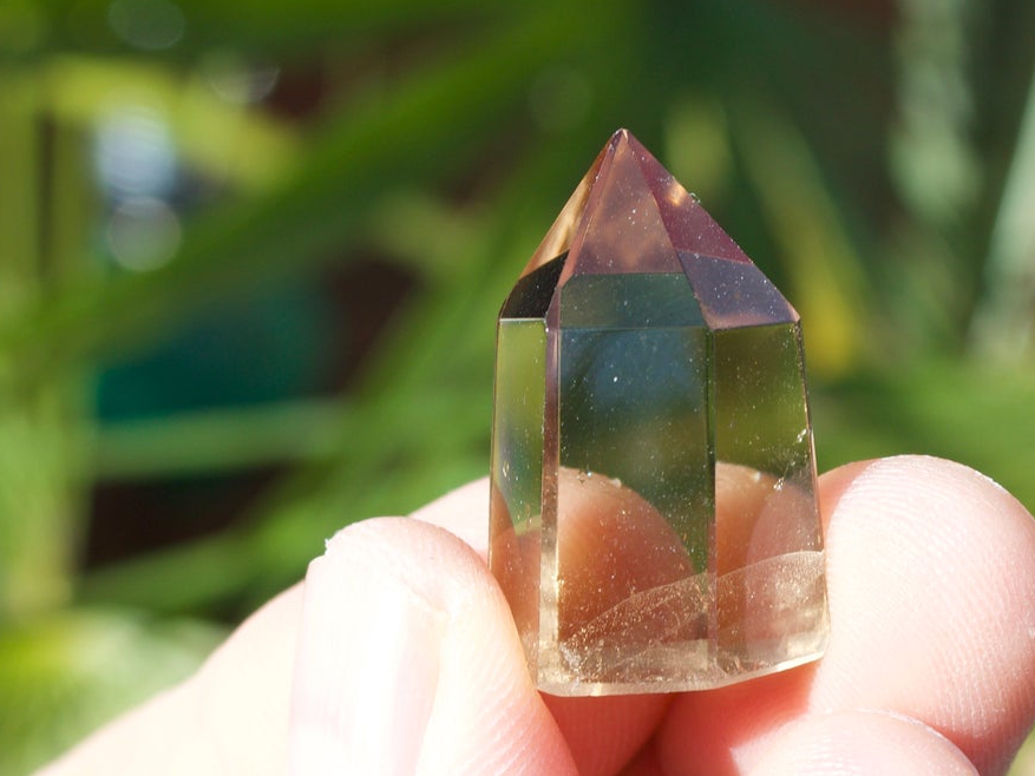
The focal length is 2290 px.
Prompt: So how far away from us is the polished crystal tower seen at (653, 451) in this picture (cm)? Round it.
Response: 12 centimetres.

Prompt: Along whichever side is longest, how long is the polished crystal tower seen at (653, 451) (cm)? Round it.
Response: 3 centimetres.

